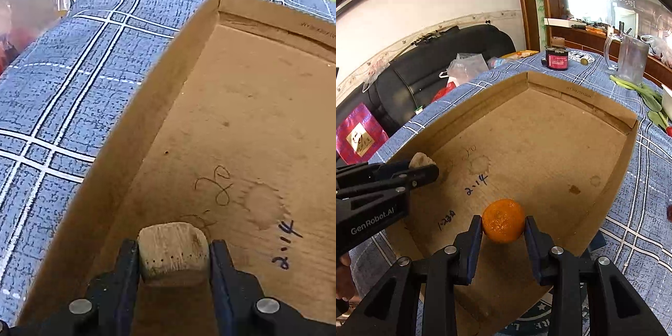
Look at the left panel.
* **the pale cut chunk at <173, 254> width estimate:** 2.6 centimeters.
